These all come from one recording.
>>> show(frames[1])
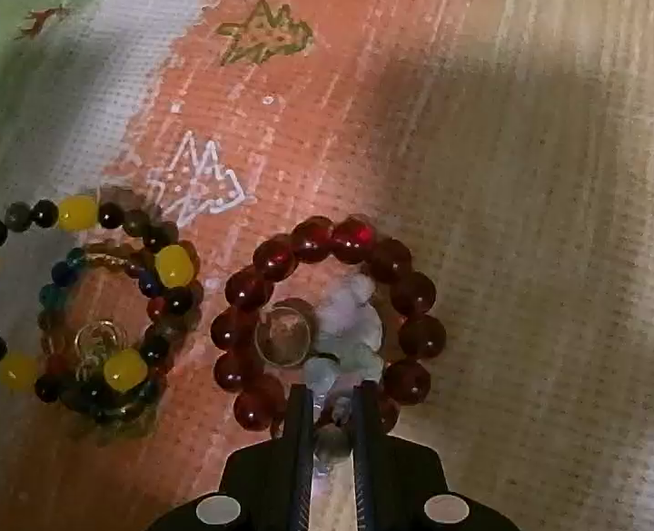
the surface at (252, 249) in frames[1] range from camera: 18.2 cm
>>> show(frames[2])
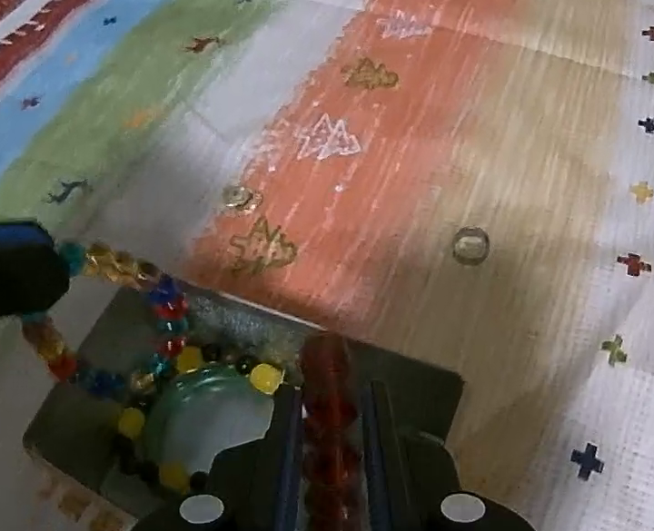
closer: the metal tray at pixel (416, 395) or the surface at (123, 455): the metal tray at pixel (416, 395)
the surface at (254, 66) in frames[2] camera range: 38.7 cm
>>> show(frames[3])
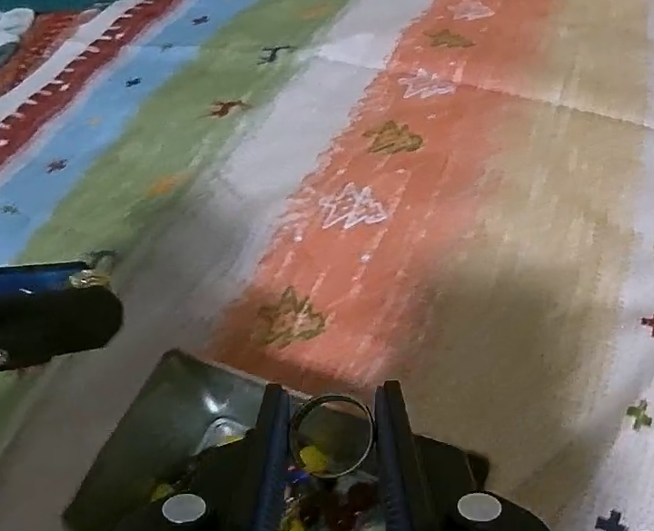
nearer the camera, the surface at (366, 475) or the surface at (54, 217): the surface at (366, 475)
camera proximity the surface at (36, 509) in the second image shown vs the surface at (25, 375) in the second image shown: the surface at (36, 509) in the second image shown
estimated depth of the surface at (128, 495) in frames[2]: 21.8 cm
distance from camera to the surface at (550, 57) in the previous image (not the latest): 36.1 cm
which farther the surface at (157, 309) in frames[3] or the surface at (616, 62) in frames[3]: the surface at (616, 62) in frames[3]
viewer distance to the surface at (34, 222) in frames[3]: 39.1 cm
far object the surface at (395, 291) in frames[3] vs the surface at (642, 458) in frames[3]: the surface at (395, 291) in frames[3]
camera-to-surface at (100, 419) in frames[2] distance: 21.6 cm
